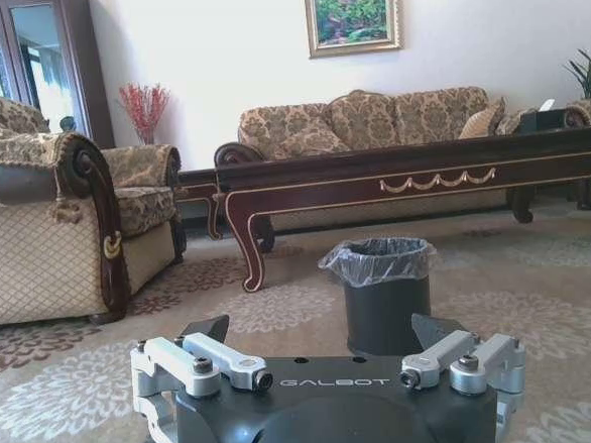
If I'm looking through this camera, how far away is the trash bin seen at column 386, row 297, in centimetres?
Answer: 90.7
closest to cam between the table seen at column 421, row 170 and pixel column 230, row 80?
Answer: table seen at column 421, row 170
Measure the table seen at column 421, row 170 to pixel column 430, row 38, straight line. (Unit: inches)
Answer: 95.7
